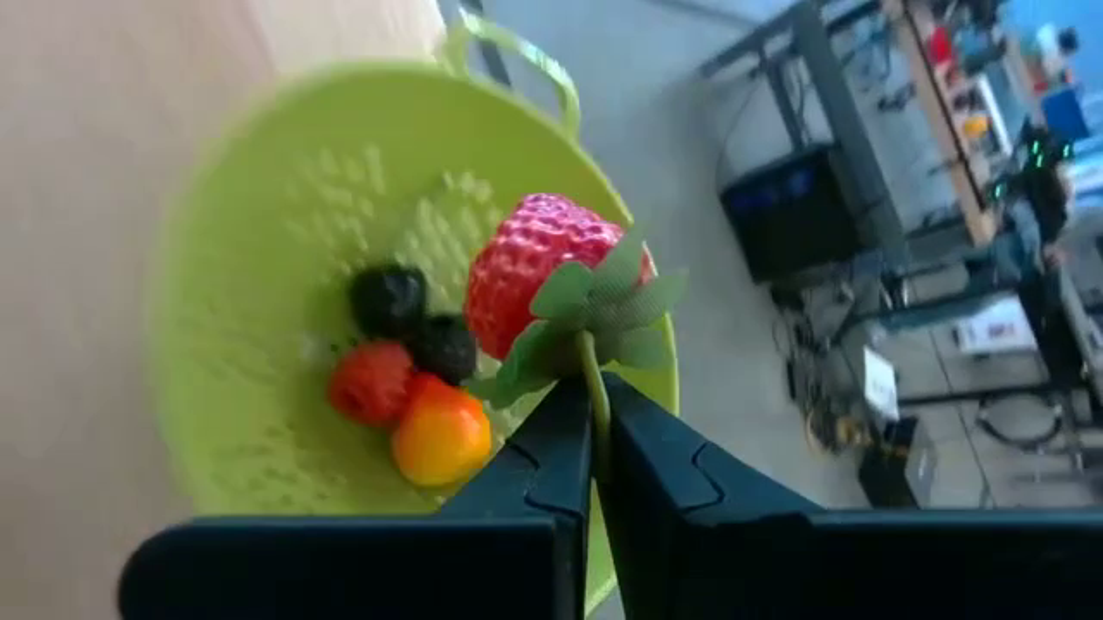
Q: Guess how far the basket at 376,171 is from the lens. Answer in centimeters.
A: 17.5 centimeters
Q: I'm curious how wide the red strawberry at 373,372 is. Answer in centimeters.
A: 2.1 centimeters
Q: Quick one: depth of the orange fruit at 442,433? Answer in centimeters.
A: 16.3 centimeters
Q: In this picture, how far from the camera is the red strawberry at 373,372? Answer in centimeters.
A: 16.5 centimeters
